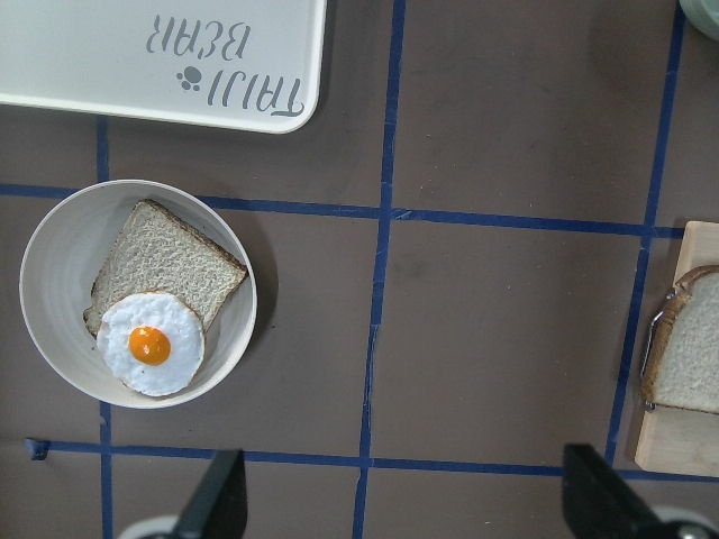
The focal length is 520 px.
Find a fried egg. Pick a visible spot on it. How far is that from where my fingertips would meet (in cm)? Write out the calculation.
Where the fingertips would meet: at (400, 457), depth ≈ 16.0 cm
Fried egg: at (151, 336), depth ≈ 44.2 cm
Forward = object depth - fingertip depth = 44.2 - 16.0 = 28.2 cm
Right of the fingertips ≈ -19.0 cm
Down from the fingertips ≈ -0.1 cm
Distance = √(forward² + right² + down²) = √(28.2² + (-19.0)² + (-0.1)²) = 34.0 cm
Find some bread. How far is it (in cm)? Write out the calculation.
Location: (680, 378)
Edge pixels: (680, 279), (680, 408)
Apparent size = 408 - 279 = 129 px
Physical size ≈ 11.7 cm
Distance = focal length · physical size / apparent size = 520 · 11.7 / 129 = 47.2 cm
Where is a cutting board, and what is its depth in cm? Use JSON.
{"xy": [677, 438], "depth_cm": 48.7}
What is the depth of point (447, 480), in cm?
50.7
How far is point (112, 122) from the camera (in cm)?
44.4
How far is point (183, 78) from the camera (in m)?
0.436
